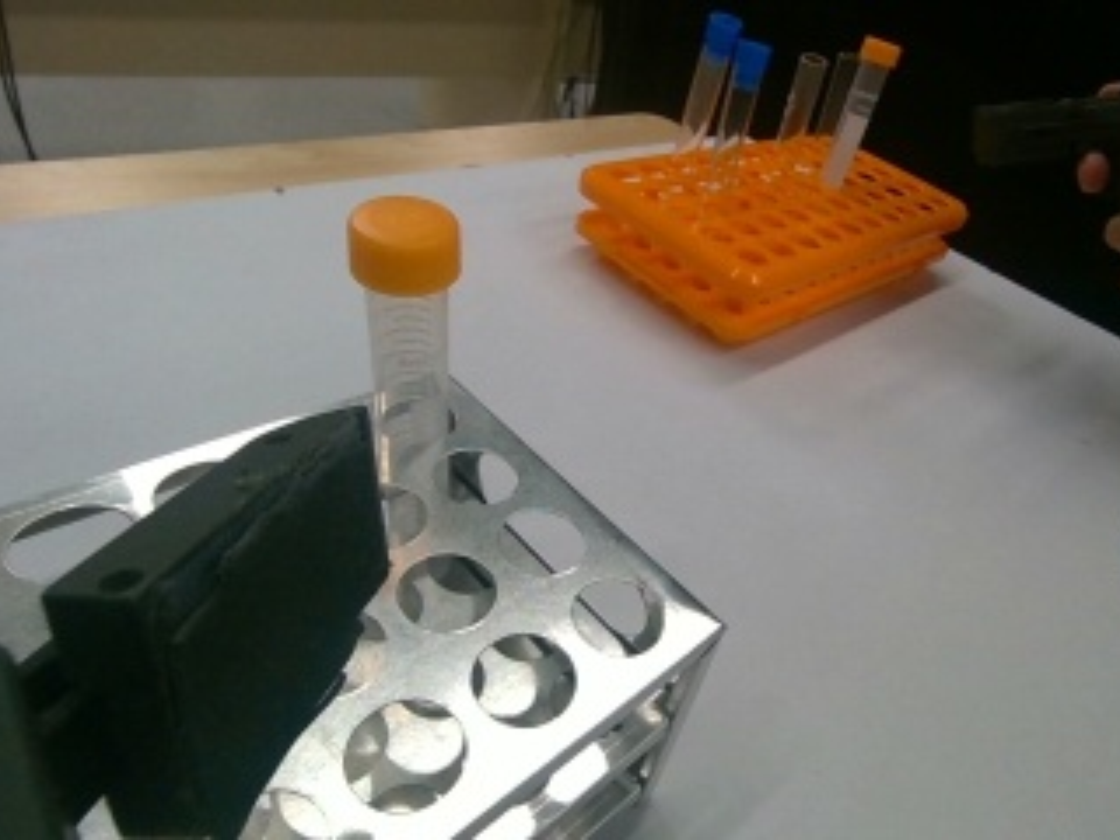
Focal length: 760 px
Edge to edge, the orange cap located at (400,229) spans 2.0 cm.
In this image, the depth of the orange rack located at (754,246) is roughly 37.0 cm.
